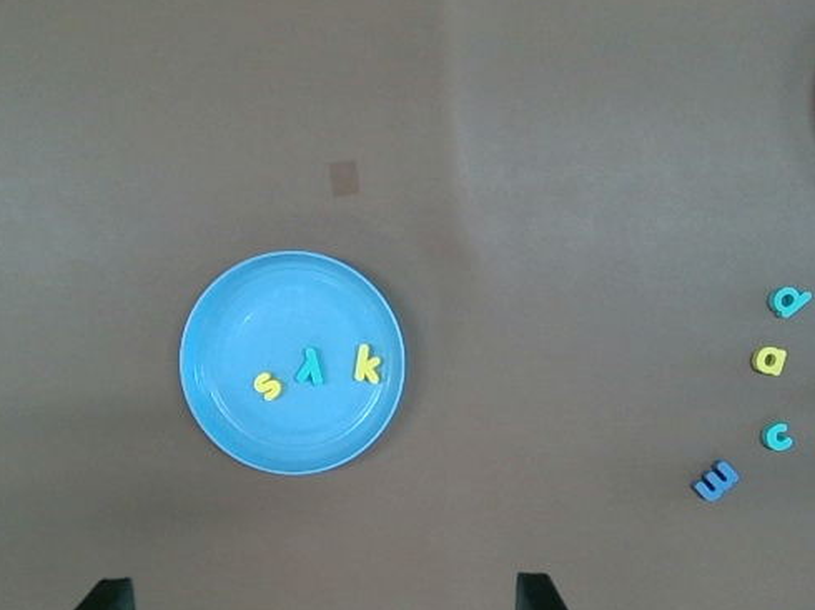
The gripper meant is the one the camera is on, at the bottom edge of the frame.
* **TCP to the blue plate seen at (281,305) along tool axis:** 16.6in
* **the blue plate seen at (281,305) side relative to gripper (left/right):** Left
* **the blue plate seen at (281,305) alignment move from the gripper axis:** Left 2.7in, up 2.4in
